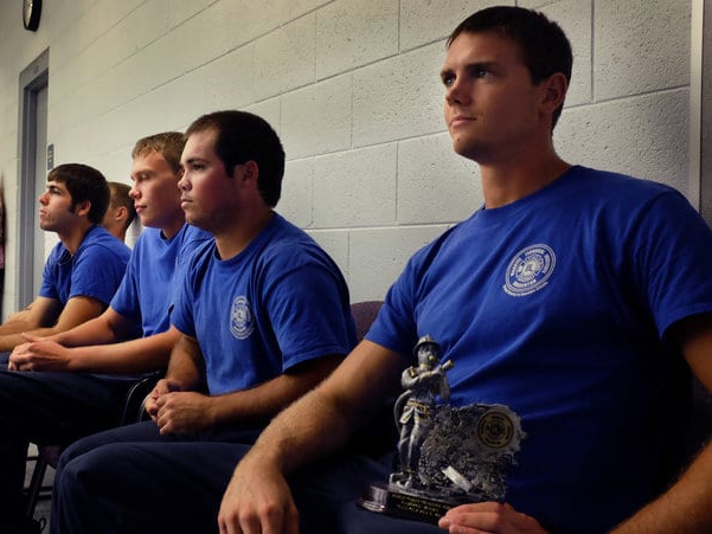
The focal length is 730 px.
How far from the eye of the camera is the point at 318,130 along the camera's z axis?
2314 millimetres

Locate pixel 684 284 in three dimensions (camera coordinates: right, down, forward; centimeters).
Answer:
(42, 2, 93)

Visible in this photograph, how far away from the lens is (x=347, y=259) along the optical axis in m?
2.21

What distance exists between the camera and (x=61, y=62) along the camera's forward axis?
490 centimetres

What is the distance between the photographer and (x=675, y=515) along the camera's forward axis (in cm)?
84

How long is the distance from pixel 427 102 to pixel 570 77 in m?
0.58

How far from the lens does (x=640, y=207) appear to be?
3.37 feet

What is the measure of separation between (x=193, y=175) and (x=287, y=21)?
2.75 feet

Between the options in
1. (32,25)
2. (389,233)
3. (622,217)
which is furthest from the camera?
(32,25)

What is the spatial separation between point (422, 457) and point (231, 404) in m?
0.67

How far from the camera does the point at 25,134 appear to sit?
19.5 ft

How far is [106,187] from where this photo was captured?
3.15 metres

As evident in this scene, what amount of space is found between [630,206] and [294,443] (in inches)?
25.5

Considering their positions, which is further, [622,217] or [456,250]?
[456,250]

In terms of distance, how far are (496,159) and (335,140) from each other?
41.5 inches

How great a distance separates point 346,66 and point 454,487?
4.99 ft

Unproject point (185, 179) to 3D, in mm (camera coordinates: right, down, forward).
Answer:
(-447, -230, 1902)

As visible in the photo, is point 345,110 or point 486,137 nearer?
point 486,137

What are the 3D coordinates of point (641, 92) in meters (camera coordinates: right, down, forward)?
(0.55, -0.33, 1.39)

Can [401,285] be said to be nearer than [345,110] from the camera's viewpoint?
Yes

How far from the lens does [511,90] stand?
4.07 feet

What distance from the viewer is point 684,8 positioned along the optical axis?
1.31 metres

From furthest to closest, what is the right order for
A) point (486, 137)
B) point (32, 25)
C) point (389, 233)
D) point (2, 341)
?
point (32, 25)
point (2, 341)
point (389, 233)
point (486, 137)
